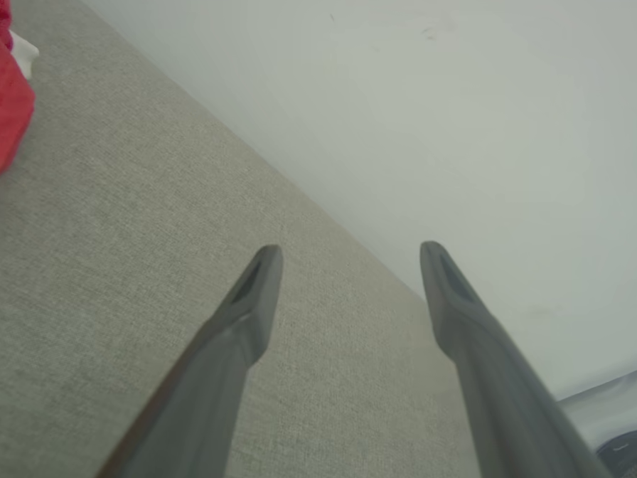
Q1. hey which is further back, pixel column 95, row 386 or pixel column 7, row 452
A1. pixel column 95, row 386

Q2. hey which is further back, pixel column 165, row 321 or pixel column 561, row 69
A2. pixel column 561, row 69

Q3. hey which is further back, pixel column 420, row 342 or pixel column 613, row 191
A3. pixel column 613, row 191

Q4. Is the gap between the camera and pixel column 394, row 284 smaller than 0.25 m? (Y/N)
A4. N.

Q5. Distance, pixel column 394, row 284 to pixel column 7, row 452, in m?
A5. 0.416

